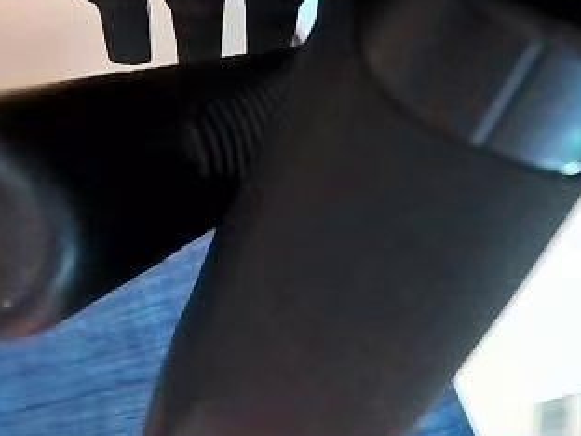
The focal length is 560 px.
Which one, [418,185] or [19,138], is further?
[19,138]

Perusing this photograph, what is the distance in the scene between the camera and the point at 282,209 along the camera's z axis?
61mm

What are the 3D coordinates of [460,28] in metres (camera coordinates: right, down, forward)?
(0.014, -0.016, 0.048)

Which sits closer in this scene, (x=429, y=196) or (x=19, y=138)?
(x=429, y=196)

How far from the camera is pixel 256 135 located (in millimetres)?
96

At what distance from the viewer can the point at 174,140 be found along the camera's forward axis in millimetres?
89

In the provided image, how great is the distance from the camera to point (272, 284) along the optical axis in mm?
65

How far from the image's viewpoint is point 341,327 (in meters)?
0.064

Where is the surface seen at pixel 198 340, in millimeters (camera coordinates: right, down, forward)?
(-12, 15, 74)

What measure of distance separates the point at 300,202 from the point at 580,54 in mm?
28

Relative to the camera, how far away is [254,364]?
7.0cm

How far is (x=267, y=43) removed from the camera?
12.2cm

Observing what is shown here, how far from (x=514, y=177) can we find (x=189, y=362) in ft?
0.152

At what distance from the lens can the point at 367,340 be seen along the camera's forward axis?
0.065m

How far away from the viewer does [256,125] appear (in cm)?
9.6

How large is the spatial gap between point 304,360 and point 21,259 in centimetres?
4.0

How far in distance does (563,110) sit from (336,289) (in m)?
0.028

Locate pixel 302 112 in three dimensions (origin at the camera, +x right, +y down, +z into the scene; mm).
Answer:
(1, -11, 58)

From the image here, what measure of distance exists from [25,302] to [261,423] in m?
0.036

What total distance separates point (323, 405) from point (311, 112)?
0.115 feet

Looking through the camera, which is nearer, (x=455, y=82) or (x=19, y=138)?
(x=455, y=82)
